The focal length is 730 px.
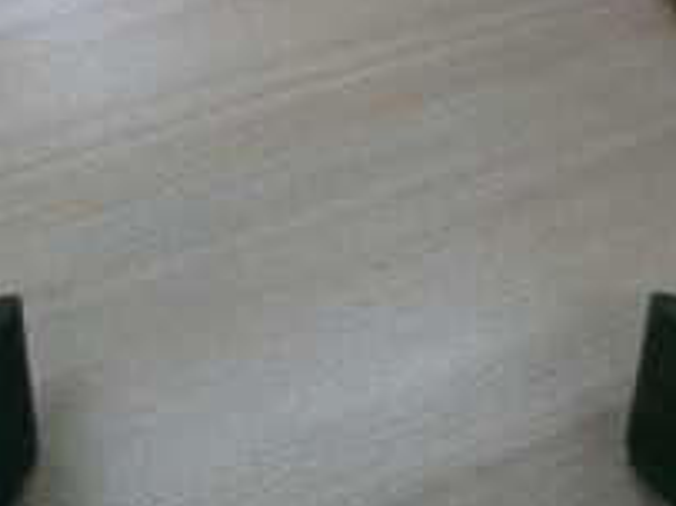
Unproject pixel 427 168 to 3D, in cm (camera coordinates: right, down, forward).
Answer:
(1.5, -1.5, 12.9)

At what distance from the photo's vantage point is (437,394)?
0.107 meters

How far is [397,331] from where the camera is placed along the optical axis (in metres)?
0.112

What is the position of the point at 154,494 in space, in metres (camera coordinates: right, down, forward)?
(-0.025, 0.033, 0.096)

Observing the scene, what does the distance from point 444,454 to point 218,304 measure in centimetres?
4.0

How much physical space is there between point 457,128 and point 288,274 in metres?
0.044

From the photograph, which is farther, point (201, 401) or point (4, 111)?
point (4, 111)

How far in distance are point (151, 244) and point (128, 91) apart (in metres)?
0.034

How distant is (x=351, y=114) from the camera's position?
13.4cm

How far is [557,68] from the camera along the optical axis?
0.144 meters

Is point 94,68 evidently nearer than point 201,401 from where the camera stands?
No

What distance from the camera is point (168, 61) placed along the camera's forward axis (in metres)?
0.137

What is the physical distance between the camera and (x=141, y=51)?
0.138 meters

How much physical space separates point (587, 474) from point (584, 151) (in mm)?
58

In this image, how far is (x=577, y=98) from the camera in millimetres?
140

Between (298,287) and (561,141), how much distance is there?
0.185 ft

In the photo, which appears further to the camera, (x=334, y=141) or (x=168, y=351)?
(x=334, y=141)

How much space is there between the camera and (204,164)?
125mm

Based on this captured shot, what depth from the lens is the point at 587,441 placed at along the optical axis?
4.17 inches

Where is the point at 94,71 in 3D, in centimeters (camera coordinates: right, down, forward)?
(-4.6, -3.4, 13.4)
